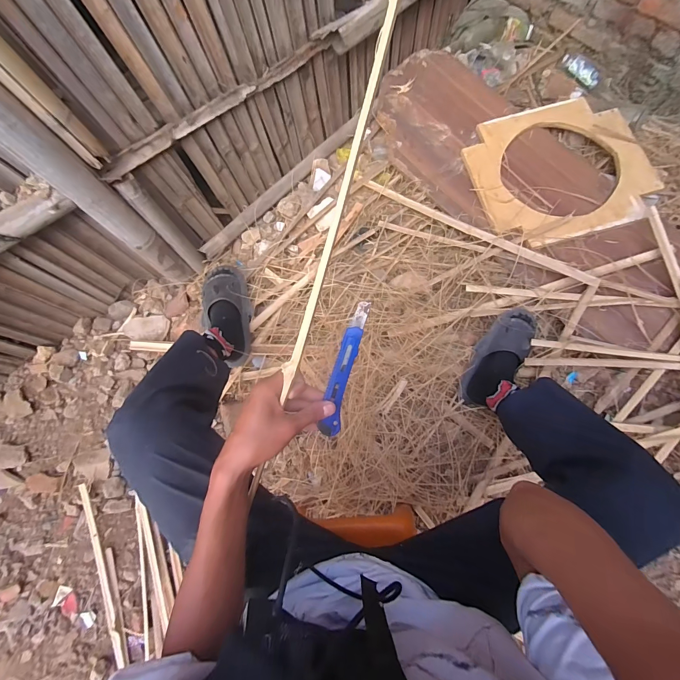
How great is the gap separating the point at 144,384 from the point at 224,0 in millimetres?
770

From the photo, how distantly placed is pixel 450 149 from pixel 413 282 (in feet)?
1.527

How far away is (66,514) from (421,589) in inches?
35.72

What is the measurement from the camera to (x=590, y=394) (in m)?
0.910

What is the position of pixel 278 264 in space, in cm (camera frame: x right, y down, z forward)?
(-18.4, -22.7, 100.9)

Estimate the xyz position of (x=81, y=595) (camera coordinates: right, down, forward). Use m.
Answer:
(-0.625, 0.618, 0.815)

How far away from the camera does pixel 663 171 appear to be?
3.299ft

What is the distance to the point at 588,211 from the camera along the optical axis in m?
0.947

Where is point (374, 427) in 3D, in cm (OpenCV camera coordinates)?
(9.1, 22.9, 88.3)

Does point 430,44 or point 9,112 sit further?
point 430,44

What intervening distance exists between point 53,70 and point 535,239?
43.51 inches

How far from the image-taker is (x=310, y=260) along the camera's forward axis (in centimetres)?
100.5

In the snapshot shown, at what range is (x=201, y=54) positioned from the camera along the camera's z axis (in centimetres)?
71.5

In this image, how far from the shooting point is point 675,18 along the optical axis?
920 millimetres

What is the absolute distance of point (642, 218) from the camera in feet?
2.997

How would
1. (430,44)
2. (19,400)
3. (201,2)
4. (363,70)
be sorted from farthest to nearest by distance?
(430,44) → (363,70) → (19,400) → (201,2)

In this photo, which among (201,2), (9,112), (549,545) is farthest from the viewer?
(201,2)

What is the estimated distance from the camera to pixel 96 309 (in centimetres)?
96.3

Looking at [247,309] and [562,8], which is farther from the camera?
[562,8]

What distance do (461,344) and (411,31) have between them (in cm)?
103.3

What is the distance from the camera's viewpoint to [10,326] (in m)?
0.852

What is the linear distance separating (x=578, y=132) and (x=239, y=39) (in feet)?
3.302

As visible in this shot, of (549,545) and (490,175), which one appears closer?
(549,545)
